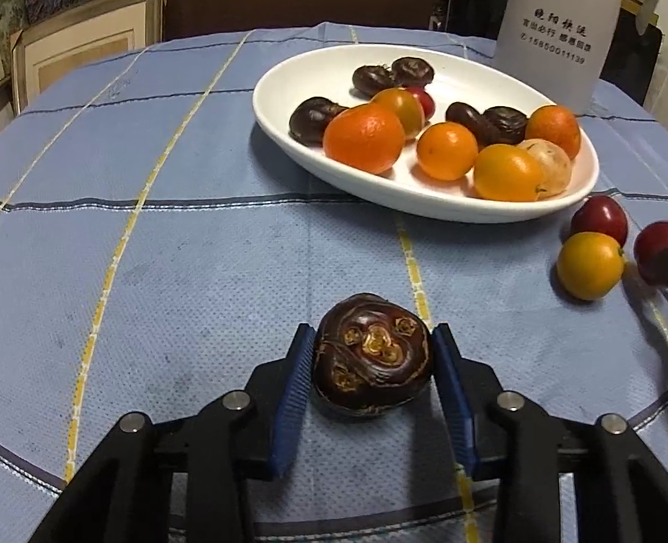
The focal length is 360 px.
[request] Is the dark chestnut at (372, 362) at a shallower depth than the tablecloth at (147, 271)? Yes or no?
[reply] yes
[request] How far off is the point at (557, 127) from whoever took this picture (cm)? Round it.
[reply] 19cm
[request] From the camera's point of view, is the point at (122, 2) or the point at (572, 195) farther away?
[reply] the point at (122, 2)
